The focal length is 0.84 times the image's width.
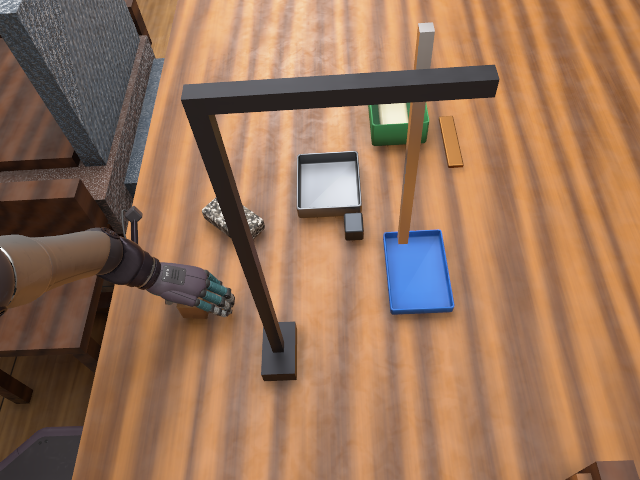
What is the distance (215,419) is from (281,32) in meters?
1.094

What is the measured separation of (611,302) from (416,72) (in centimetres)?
76.5

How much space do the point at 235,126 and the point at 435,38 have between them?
612 millimetres

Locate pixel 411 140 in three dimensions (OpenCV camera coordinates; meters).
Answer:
(0.114, -0.123, 0.669)

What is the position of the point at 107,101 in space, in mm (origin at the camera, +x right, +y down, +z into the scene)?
(-601, -392, 1526)

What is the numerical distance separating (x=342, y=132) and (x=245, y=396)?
2.201 feet

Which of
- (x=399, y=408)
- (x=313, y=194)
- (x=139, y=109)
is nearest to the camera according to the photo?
(x=399, y=408)

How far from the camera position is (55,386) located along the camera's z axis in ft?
5.779

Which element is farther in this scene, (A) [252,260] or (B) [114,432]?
(B) [114,432]

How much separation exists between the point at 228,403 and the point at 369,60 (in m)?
0.966

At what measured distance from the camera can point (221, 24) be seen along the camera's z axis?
1590mm

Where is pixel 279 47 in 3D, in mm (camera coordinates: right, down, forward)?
(-114, -540, 1512)

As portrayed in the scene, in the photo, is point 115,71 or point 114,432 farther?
point 115,71

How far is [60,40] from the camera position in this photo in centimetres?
128.1

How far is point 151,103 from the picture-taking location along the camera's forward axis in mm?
1746

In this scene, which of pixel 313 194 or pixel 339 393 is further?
pixel 313 194

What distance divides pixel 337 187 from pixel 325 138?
0.523 ft

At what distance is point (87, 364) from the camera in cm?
146.1

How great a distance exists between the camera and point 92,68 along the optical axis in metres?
1.442

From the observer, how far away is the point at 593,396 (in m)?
0.929

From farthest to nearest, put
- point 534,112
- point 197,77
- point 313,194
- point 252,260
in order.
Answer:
point 197,77, point 534,112, point 313,194, point 252,260

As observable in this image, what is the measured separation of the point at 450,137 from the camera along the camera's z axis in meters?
1.269

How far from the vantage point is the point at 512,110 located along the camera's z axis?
131.8cm
